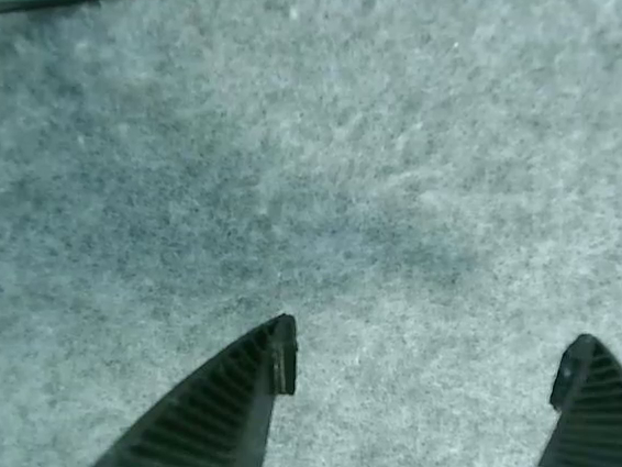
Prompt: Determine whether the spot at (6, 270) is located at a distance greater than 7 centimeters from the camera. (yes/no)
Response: Yes.

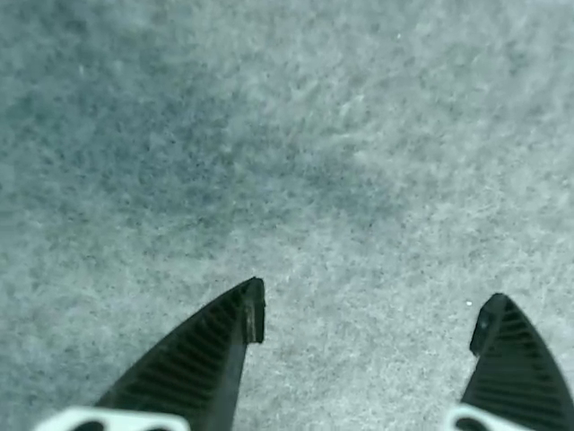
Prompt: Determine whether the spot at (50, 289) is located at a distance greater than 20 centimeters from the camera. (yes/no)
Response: No.

